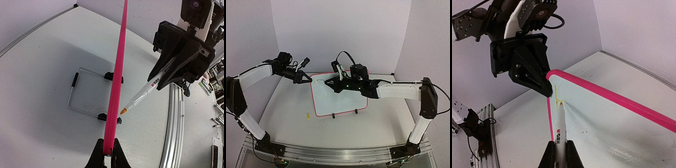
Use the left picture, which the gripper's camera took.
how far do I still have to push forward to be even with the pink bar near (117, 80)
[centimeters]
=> 1.6 centimeters
